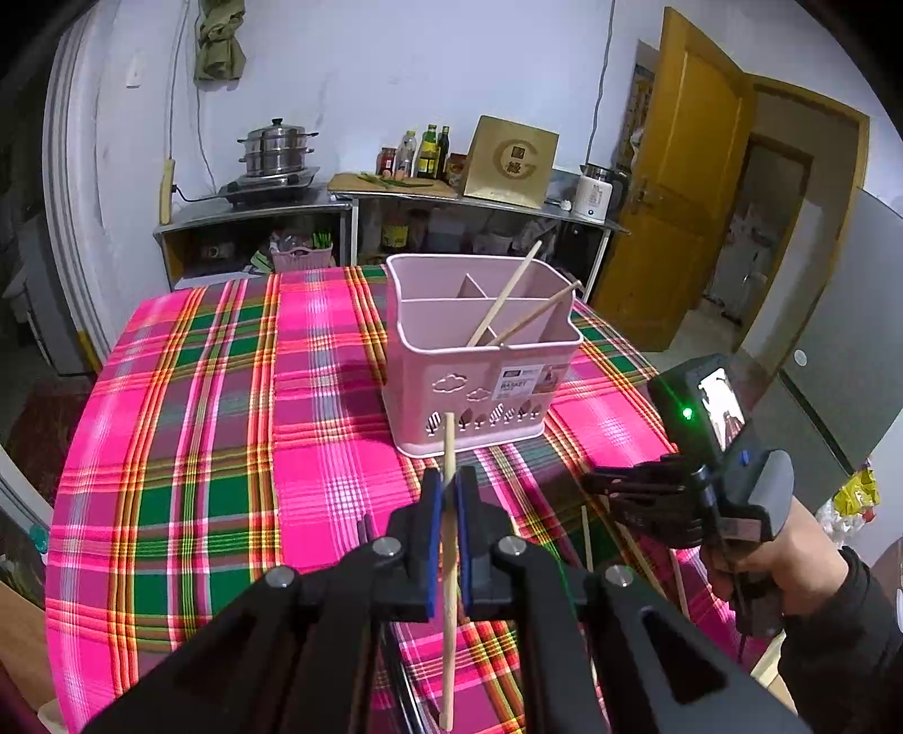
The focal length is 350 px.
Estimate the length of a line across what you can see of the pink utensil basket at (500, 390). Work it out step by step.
Physical size ≈ 17.0 cm
Edge pixels: (480, 447), (485, 256)
Size in pixels = √((485 - 480)² + (447 - 256)²) = 191 px
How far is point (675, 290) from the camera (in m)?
1.648
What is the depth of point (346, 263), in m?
1.138
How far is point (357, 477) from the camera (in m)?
0.265
